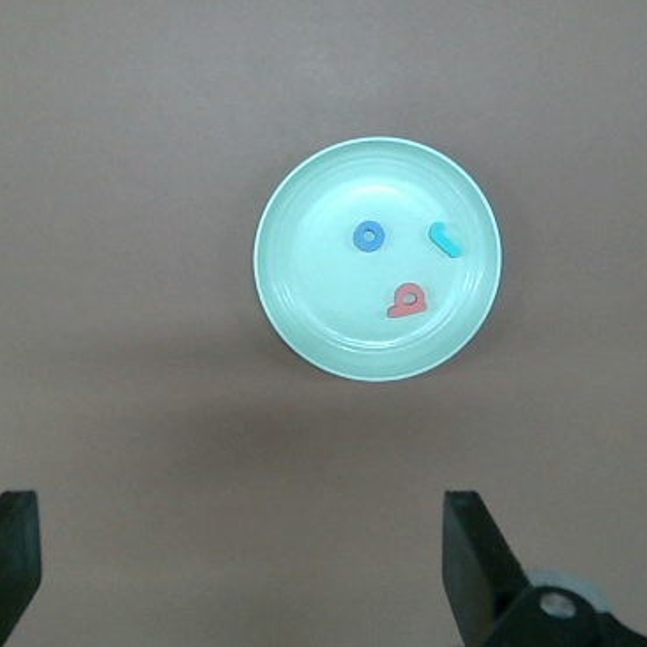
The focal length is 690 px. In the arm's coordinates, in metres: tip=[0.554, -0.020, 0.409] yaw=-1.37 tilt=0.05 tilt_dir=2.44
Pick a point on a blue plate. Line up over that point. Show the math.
Blue plate: at (377, 248)
Spot straight below the gripper: (294, 263)
Offset right in the picture ≈ 0.068 m
Offset up in the picture ≈ 0.011 m
Picture right, in the arm's axes = (cos(yaw), sin(yaw)) = (cos(-1.37), sin(-1.37)) = (0.199, -0.980)
Picture up, in the arm's axes = (-sin(yaw), cos(yaw)) = (0.980, 0.199)
Move = offset right * picture right + offset up * picture up = 0.068 * (0.199, -0.980) + 0.011 * (0.980, 0.199) = (0.024, -0.064) m
Goal = tip + move = (0.554, -0.020) + (0.024, -0.064) = (0.578, -0.084) m
Length of the move = sqrt(0.024^2 + (-0.064)^2) = 0.068 m
Lined up before moving (within 0.02 m)? 0.068 >= 0.02, so no
